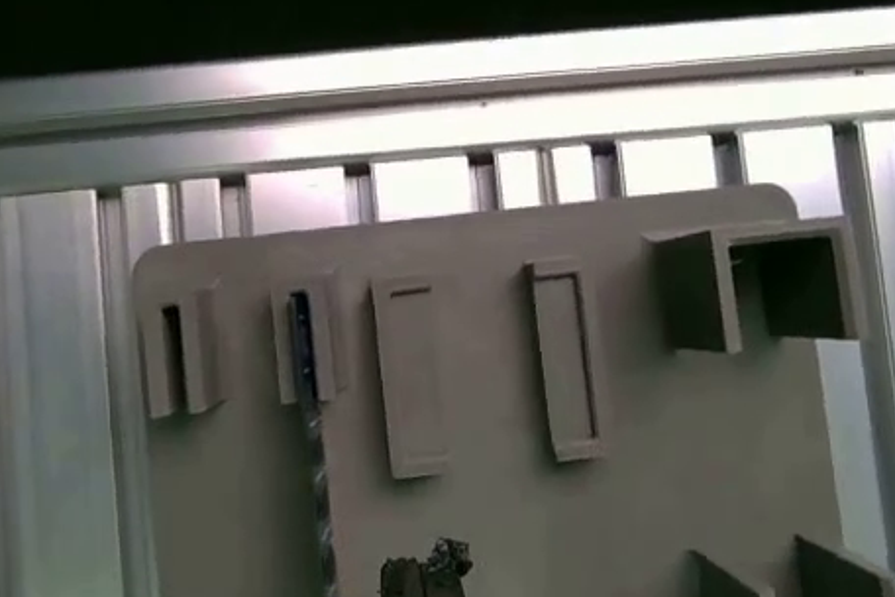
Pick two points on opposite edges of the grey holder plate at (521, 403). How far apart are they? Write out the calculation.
Real span ≈ 20.6 cm
Edges: (157, 514), (827, 447)
Span in the image = √((827 − 157)² + (514 − 447)²) = 673 px
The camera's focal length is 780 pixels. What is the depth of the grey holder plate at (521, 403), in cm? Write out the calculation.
Distance from the camera = focal length × real span / span in the image = 780 × 20.6 / 673 = 23.9 cm
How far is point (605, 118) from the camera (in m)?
0.25
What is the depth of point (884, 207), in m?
0.25
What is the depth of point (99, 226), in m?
0.24
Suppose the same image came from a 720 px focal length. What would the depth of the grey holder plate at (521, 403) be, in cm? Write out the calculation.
Distance from the camera = focal length × real span / span in the image = 720 × 20.6 / 673 = 22.0 cm
